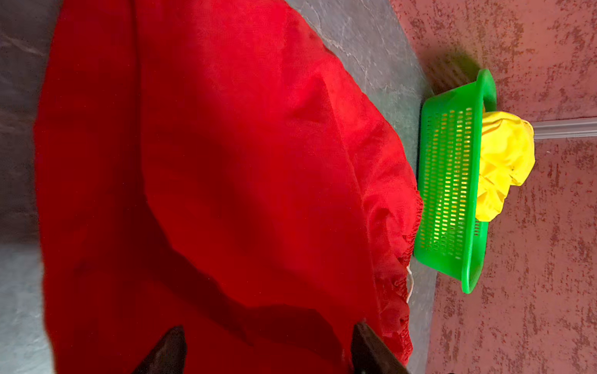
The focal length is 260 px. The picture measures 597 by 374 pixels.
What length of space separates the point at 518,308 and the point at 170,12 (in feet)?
3.00

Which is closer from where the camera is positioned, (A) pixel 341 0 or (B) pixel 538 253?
(A) pixel 341 0

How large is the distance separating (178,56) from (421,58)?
54.7 centimetres

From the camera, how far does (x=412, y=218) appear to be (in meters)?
0.46

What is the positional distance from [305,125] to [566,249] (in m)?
0.80

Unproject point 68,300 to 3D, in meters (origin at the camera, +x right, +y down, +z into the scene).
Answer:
(-0.108, 0.050, 0.110)

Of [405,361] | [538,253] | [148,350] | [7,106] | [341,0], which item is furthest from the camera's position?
[538,253]

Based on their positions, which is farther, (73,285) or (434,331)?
(434,331)

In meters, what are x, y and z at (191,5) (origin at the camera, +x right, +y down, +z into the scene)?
(-0.062, -0.096, 0.142)

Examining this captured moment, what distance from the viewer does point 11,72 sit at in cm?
9.4

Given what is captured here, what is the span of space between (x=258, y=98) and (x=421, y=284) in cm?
61.3

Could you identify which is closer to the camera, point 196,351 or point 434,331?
point 196,351

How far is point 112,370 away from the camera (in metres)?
0.11

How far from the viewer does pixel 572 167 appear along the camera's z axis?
712mm

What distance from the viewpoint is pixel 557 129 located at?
723 millimetres

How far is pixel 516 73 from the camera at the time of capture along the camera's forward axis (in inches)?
22.17

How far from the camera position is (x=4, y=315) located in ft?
0.31

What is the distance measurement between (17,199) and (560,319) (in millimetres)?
955

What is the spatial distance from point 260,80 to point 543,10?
0.47m

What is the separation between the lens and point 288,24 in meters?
0.20

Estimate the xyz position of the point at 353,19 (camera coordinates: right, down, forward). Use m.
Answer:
(0.063, -0.184, 0.319)

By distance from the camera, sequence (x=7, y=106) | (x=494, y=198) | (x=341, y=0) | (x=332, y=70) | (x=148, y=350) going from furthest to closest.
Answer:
(x=494, y=198)
(x=341, y=0)
(x=332, y=70)
(x=148, y=350)
(x=7, y=106)

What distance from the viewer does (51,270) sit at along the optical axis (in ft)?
0.35
